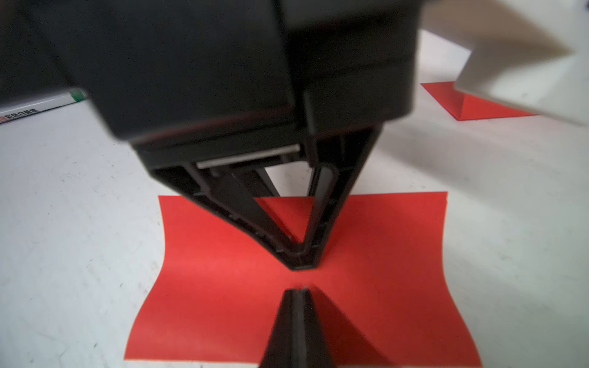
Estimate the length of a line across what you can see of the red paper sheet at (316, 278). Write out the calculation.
Actual size: about 14.7 cm
Edge pixels: (158, 277), (444, 279)
Size in pixels = sqrt((444 - 158)^2 + (279 - 277)^2) = 286 px
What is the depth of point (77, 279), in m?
0.109
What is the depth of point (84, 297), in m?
0.104
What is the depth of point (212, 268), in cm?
10.9
